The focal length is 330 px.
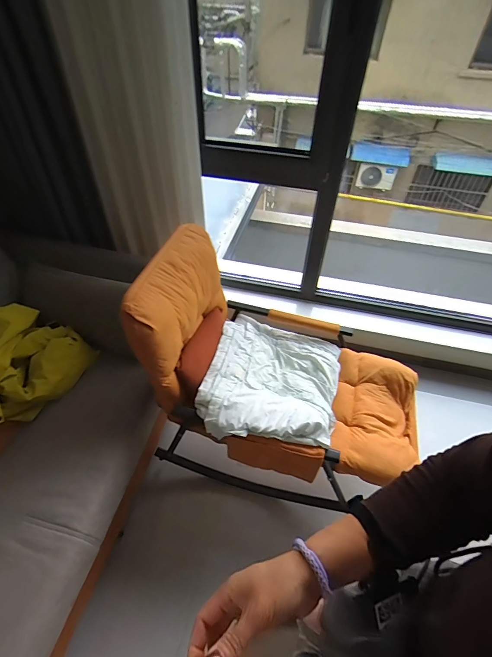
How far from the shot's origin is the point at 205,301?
117.0 cm

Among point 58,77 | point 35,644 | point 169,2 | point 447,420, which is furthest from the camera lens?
point 447,420

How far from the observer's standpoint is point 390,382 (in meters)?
1.281

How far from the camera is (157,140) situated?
3.851 feet

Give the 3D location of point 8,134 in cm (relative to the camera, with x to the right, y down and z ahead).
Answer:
(-83.5, -68.0, 117.6)

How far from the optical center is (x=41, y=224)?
54.70 inches

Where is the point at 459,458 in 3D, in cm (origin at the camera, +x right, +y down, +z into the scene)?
(23.8, 14.6, 37.4)

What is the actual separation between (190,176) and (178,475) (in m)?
1.175

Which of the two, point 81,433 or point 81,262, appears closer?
point 81,433

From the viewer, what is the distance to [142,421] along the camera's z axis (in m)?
1.178

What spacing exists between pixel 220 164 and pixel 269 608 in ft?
4.418

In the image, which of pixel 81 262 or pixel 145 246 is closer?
pixel 81 262

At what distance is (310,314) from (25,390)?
1.349m

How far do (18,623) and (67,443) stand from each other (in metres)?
0.434

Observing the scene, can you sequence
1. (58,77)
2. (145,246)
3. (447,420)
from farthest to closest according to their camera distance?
1. (447,420)
2. (145,246)
3. (58,77)

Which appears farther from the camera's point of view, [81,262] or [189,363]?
[81,262]

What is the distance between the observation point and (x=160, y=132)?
1.153 meters

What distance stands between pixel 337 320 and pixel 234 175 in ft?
2.996

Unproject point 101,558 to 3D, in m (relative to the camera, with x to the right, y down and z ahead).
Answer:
(-0.492, 0.781, 1.140)

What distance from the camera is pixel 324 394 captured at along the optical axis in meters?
1.185

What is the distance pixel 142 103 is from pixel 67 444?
113.0 cm

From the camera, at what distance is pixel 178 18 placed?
93.9 centimetres

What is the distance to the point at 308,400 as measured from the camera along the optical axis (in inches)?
45.17
